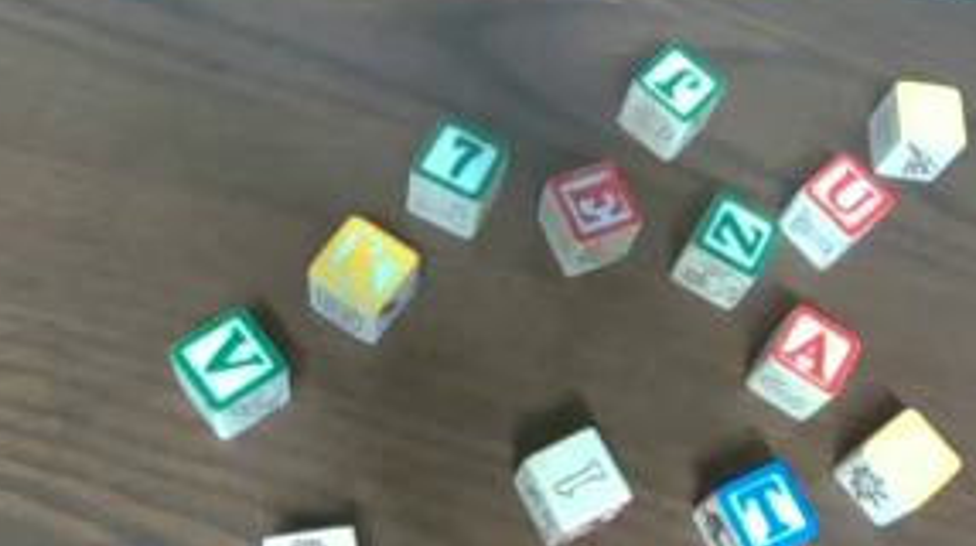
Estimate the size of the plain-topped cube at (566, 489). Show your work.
Physical size ≈ 3.6 cm
Edges: (527, 510), (615, 465)
Size in pixels = √((615 - 527)² + (510 - 465)²) = 99 px
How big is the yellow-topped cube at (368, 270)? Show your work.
Physical size ≈ 3.7 cm
Edges: (335, 320), (390, 237)
Size in pixels = √((390 - 335)² + (320 - 237)²) = 100 px
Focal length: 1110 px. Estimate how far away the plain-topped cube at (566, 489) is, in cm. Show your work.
Distance = focal length · physical size / size in pixels = 1110 · 3.6 / 99 = 40.4 cm
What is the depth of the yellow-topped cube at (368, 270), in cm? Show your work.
Distance = focal length · physical size / size in pixels = 1110 · 3.7 / 100 = 41.1 cm
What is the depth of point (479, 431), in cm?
42.8
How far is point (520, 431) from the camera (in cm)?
43.1
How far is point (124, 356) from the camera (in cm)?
41.3
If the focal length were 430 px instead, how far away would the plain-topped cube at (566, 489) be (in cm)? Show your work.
Distance = focal length · physical size / size in pixels = 430 · 3.6 / 99 = 15.6 cm
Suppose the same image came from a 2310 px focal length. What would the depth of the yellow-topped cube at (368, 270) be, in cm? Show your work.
Distance = focal length · physical size / size in pixels = 2310 · 3.7 / 100 = 85.5 cm
